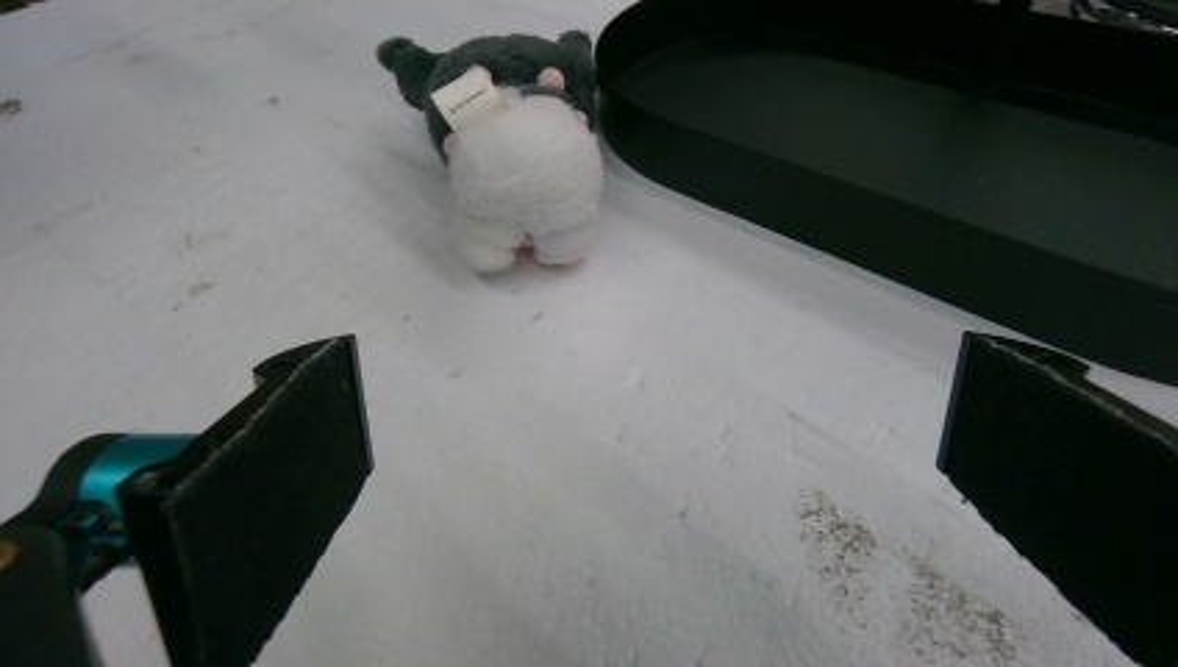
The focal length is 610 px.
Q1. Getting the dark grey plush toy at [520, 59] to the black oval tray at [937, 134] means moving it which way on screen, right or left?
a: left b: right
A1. b

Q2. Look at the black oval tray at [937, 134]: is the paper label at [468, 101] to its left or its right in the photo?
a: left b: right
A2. a

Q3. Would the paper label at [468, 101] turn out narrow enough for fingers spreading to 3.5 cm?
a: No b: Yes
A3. b

